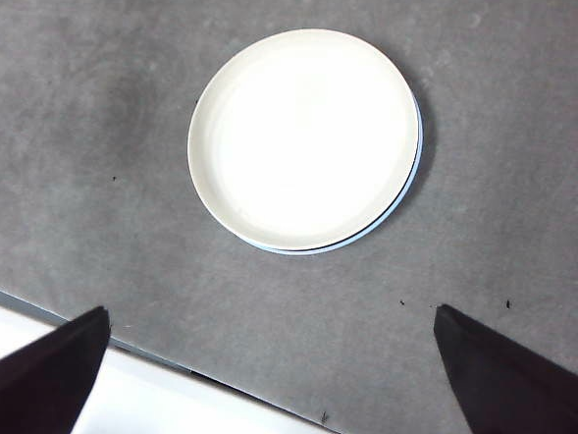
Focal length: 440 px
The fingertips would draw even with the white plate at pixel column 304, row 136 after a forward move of 306 millimetres.
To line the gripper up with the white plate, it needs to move 30 millimetres to the right.
